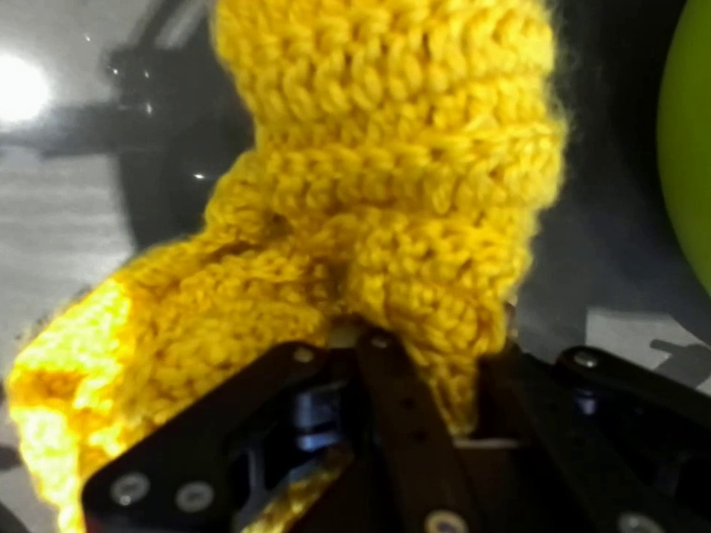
Q1. From the camera's point of view, which is nearer: the spot at pixel <595, 447> or the spot at pixel <617, 272>? Tell me briefly.
A1. Should be the spot at pixel <595, 447>.

Q2. Distance between the spot at pixel <581, 488> and the spot at pixel <617, 272> please
Report lengths in inches. Tell me briefly.
A2. Somewhere around 5.6 inches.

Q3. Measure the spot at pixel <196, 260> to the spot at pixel <595, 447>, straight line. Report lengths in inches. Tell me briefly.
A3. About 3.9 inches, straight-line.

Q4. Checking: how far is the spot at pixel <282, 497> from my camera right now in inches? Tell me briefly.
A4. 4.5 inches, roughly.

Q5. Does the gap between the lens and the spot at pixel <581, 488> exceed 4 inches?
A5. No.

Q6. What distance is the spot at pixel <196, 260> from the camera at in inches? Tell me briefly.
A6. Around 5.5 inches.

Q7. The spot at pixel <210, 348> is less than 7 inches from camera, true?
A7. Yes.

Q8. is the spot at pixel <237, 430> further away than 2 inches from cam
A8. Yes.

